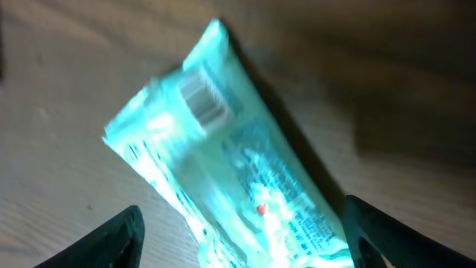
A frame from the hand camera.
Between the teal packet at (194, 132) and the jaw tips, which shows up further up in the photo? the teal packet at (194, 132)
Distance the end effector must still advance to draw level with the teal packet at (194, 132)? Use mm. 26
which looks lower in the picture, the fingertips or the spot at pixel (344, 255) the spot at pixel (344, 255)
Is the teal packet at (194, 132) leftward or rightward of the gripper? left
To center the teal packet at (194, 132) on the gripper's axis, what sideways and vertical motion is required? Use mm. left 18; up 26
